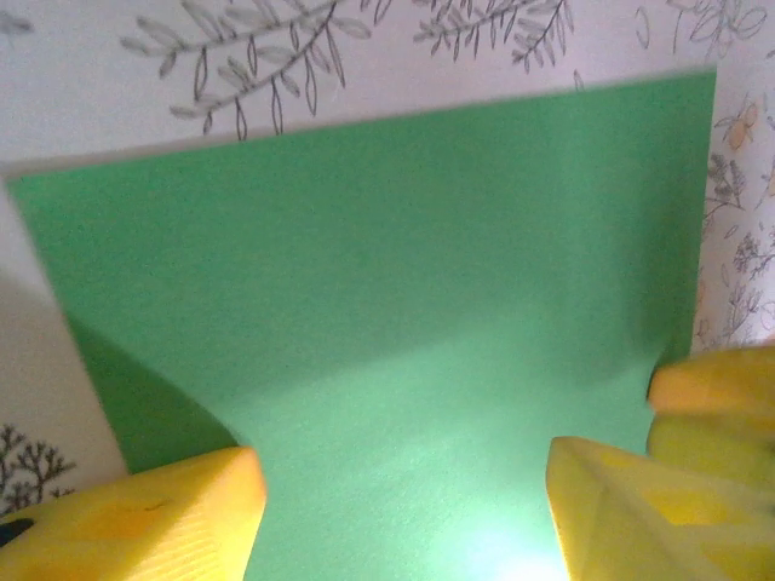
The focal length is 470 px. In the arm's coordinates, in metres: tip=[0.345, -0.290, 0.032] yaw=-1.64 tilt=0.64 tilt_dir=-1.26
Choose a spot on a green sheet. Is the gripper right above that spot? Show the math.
Green sheet: at (391, 303)
Spot straight below the gripper: (360, 430)
Gap right in the picture ≈ 0.009 m
Gap up in the picture ≈ 0.029 m
Picture right, in the arm's axes = (cos(yaw), sin(yaw)) = (cos(-1.64), sin(-1.64)) = (-0.069, -0.998)
Picture up, in the arm's axes = (-sin(yaw), cos(yaw)) = (0.998, -0.069)
Move = gap right · picture right + gap up · picture up = 0.009 · (-0.069, -0.998) + 0.029 · (0.998, -0.069) = (0.028, -0.011) m
New position = tip + move = (0.345, -0.290) + (0.028, -0.011) = (0.373, -0.301) m
Length of the move = √(0.028² + (-0.011)²) = 0.030 m
Lined up (within 0.02 m)? 0.030 ≥ 0.02, so no
